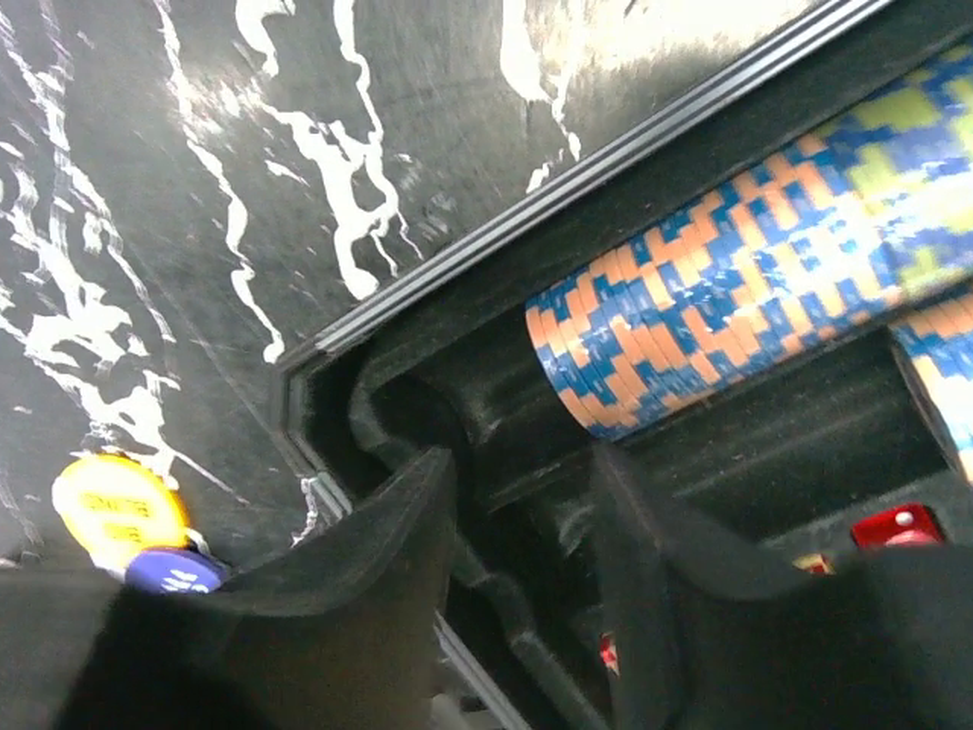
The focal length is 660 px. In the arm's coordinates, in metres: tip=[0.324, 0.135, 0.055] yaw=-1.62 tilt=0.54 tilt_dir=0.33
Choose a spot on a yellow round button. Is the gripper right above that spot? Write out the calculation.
Yellow round button: at (120, 510)
Where the gripper would land: (524, 399)
Gap right in the image ≈ -0.151 m
Gap up in the image ≈ -0.062 m
Image right, in the arm's axes = (cos(yaw), sin(yaw)) = (cos(-1.62), sin(-1.62)) = (-0.049, -0.999)
Image up, in the arm's axes = (-sin(yaw), cos(yaw)) = (0.999, -0.049)
Move = gap right * image right + gap up * image up = -0.151 * (-0.049, -0.999) + (-0.062) * (0.999, -0.049) = (-0.055, 0.154) m
Target = tip + move = (0.324, 0.135) + (-0.055, 0.154) = (0.269, 0.289) m
Length of the move = sqrt((-0.055)^2 + 0.154^2) = 0.164 m
Lined up (within 0.02 m)? 0.164 >= 0.02, so no
